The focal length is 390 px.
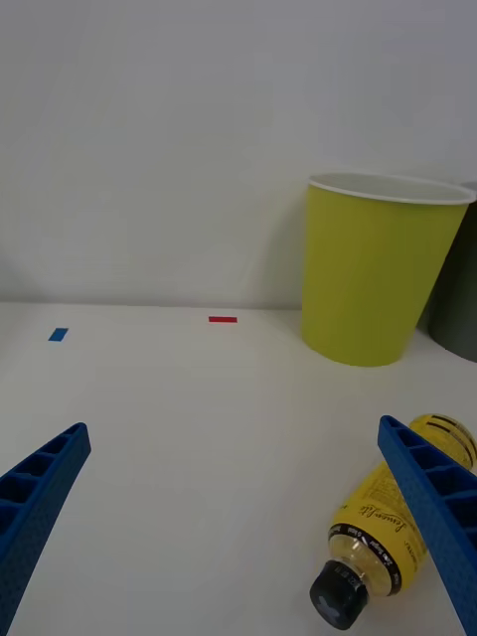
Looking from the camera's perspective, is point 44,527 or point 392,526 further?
point 392,526

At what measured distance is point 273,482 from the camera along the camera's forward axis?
356 mm

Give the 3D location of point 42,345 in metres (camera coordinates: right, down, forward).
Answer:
(-0.271, 0.035, 0.541)

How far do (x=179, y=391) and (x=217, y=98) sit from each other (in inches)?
15.34

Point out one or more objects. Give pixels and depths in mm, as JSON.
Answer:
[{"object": "bottle", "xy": [390, 533], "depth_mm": 258}]

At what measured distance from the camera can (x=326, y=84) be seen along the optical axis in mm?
521

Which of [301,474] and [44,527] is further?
[301,474]

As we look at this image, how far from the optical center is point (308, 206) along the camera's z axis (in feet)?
1.62

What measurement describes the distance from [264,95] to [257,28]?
0.248 feet

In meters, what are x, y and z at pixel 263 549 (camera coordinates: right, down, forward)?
(0.021, 0.177, 0.300)

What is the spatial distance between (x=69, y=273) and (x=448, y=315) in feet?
1.95

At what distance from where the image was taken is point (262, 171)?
0.57m

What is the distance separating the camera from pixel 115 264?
2.050ft

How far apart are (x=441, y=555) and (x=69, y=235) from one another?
0.62 meters

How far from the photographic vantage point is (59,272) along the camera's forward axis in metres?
0.63

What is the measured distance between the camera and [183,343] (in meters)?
0.56

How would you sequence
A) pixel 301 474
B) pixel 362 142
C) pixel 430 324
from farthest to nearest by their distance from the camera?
pixel 430 324 → pixel 362 142 → pixel 301 474

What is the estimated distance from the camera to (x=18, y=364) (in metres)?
0.50
